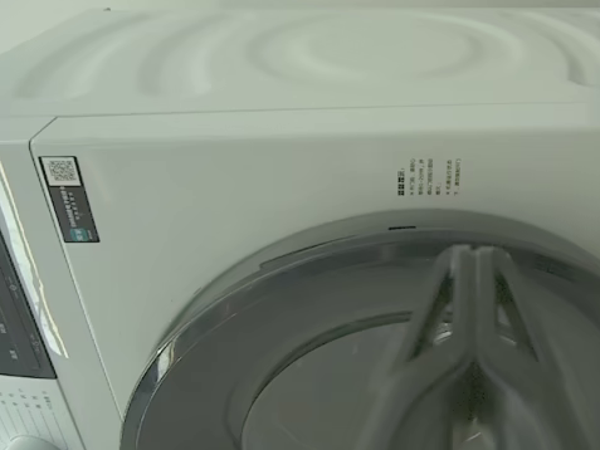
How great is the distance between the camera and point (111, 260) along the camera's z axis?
1.442 feet

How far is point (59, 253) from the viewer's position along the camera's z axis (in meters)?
0.44

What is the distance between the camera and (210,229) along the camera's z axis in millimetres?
415

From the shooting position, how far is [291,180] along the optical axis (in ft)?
1.28

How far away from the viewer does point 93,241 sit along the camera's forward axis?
0.43 m

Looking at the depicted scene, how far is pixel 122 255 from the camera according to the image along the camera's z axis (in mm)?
436

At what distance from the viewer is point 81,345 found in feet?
1.57

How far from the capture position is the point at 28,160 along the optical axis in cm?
41.2

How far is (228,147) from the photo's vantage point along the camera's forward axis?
1.258 feet
